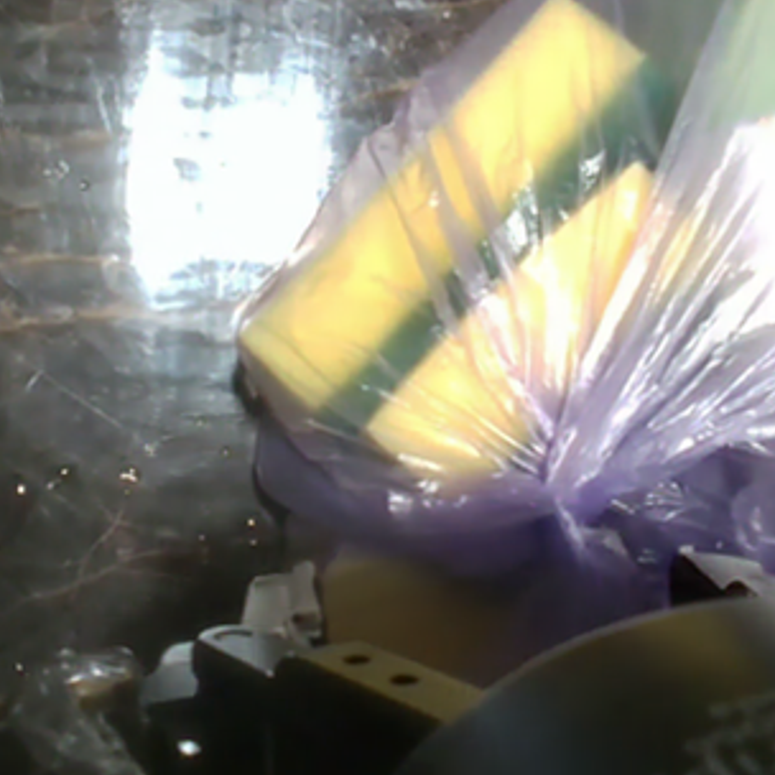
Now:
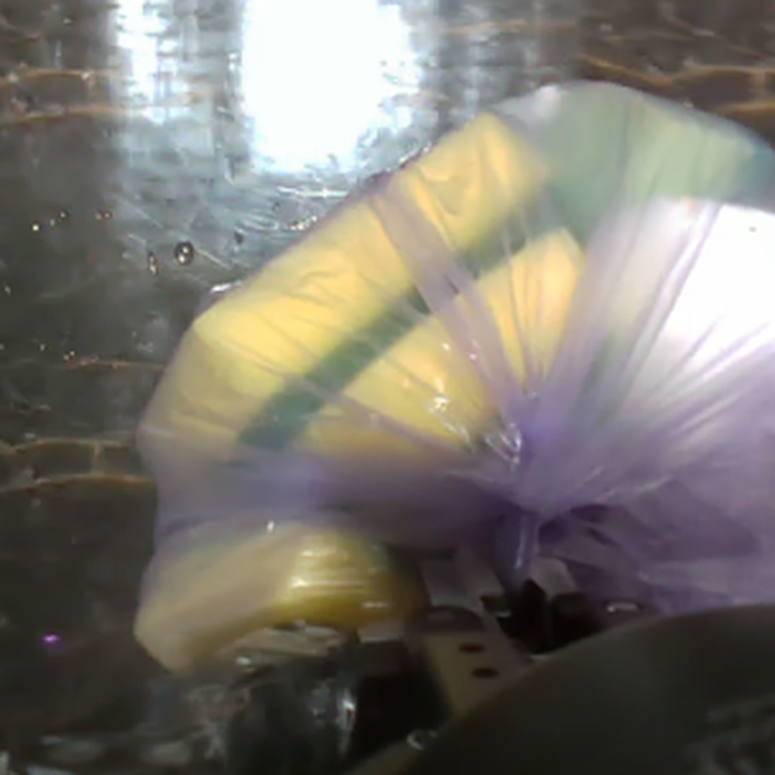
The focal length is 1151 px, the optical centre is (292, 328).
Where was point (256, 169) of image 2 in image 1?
hidden
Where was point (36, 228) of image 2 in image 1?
[24, 491]
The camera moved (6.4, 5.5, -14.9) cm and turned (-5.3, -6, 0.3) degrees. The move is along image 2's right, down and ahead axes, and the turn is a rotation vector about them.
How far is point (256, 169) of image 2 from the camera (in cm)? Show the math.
Same point in image 1: hidden, so can't triangulate
Estimated depth ≈ 45.5 cm
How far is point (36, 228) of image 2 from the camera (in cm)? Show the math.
Same point in image 1: (24, 491)
Lens distortion: small
Corrected for the turn = (24, 491) rotated by (5.3, 6, -0.3) degrees = (151, 382)
Shift in y = 382 − 228 = 154 px
Pixels from centre = 382 − 328 = 54 px
Depth = (focal length × move down − pixels from centre × move ahead) / shift = (1151 × 5.5 − 54 × (-14.9)) / 154 = (6330.5 − (-804.6)) / 154 = 7135.1 / 154 = 46.3 cm
